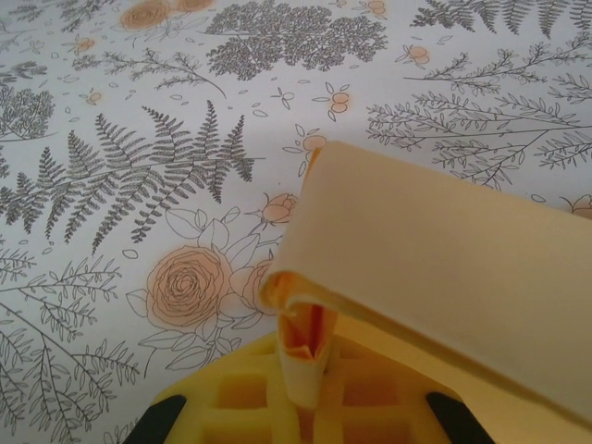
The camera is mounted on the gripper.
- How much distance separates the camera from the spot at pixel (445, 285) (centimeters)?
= 5.0
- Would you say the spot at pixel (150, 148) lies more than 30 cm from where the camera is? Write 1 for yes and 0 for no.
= 0
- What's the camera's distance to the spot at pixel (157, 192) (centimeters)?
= 19.4
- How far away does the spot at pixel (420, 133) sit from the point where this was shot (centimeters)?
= 19.3
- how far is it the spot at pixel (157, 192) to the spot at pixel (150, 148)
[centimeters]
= 3.4
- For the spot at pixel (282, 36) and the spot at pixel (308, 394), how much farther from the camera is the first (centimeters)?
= 18.3
